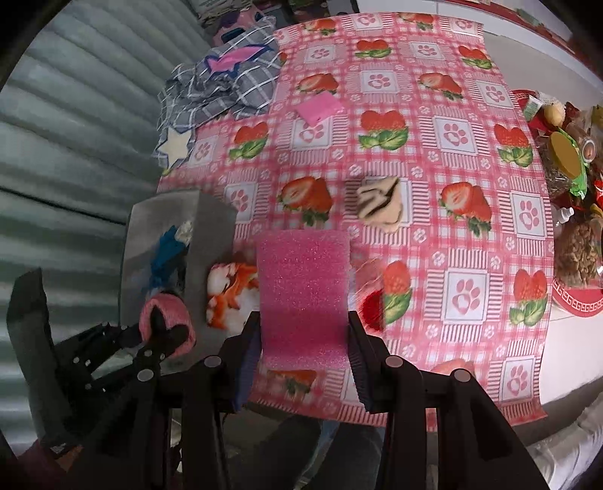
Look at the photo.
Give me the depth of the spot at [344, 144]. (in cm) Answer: ~33.6 cm
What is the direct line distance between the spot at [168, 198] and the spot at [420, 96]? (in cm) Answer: ~47.7 cm
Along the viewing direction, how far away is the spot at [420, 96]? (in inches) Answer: ~11.9 in
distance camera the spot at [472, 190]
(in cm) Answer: ~26.6 cm
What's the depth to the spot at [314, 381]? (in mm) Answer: ~304 mm
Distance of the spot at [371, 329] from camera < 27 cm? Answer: yep
